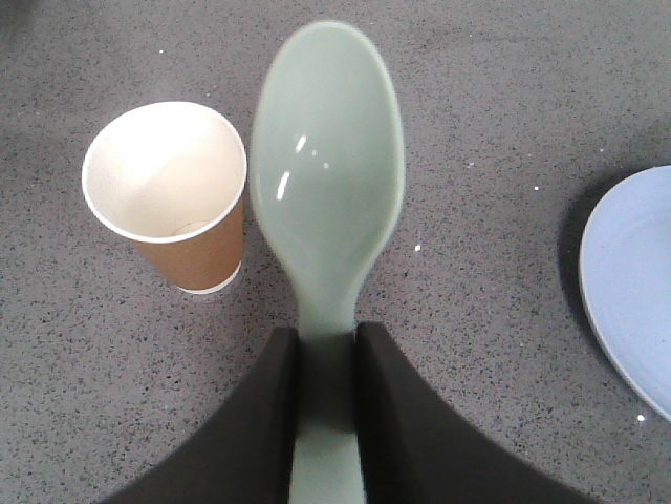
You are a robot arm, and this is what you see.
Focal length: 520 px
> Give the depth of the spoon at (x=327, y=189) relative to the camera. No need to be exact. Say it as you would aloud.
fourteen centimetres
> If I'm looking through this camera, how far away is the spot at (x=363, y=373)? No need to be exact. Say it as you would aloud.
ten centimetres
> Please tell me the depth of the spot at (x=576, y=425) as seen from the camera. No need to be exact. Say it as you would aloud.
thirty-six centimetres
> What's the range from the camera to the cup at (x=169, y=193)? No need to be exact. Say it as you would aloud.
thirty-five centimetres
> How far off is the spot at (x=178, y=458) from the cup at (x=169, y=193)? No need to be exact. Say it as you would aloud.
thirty centimetres
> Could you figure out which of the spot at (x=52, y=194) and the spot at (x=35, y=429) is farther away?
the spot at (x=52, y=194)
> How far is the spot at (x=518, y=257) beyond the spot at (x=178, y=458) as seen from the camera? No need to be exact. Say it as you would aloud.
thirty-four centimetres
